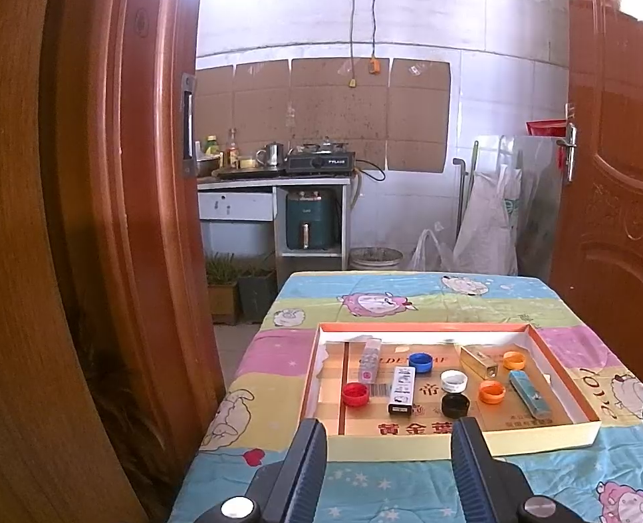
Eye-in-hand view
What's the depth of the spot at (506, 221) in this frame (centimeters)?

About 151.1 centimeters.

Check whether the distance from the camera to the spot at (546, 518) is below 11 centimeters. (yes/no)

yes

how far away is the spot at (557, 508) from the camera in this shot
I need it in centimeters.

Maybe 6.1 centimeters.

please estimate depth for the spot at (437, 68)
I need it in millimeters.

About 2074 millimeters from the camera.

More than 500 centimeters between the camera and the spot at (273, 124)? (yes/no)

no

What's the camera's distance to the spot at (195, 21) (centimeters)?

About 35.1 centimeters.

